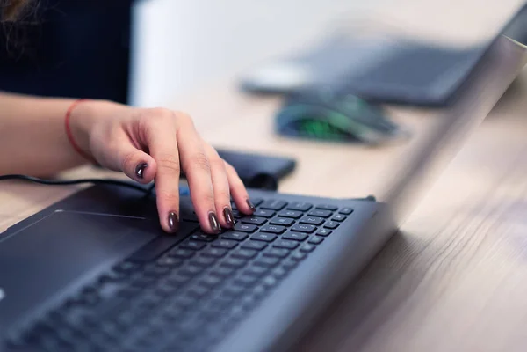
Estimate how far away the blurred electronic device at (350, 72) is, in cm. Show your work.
Endpoints: (242, 87), (488, 43)
Physical size ≈ 24.4 cm
Size in pixels = √((488 − 242)² + (87 − 43)²) = 250 px
Focal length ≈ 1270 px
Distance = focal length × physical size / size in pixels = 1270 × 24.4 / 250 = 124.0 cm
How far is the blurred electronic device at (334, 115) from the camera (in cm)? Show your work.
Endpoints: (274, 119), (410, 134)
Physical size ≈ 11.7 cm
Size in pixels = √((410 − 274)² + (134 − 119)²) = 137 px
Distance = focal length × physical size / size in pixels = 1270 × 11.7 / 137 = 108.5 cm
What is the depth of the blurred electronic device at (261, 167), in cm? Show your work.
Endpoints: (218, 153), (296, 163)
Physical size ≈ 6.0 cm
Size in pixels = √((296 − 218)² + (163 − 153)²) = 79 px
Distance = focal length × physical size / size in pixels = 1270 × 6.0 / 79 = 96.5 cm
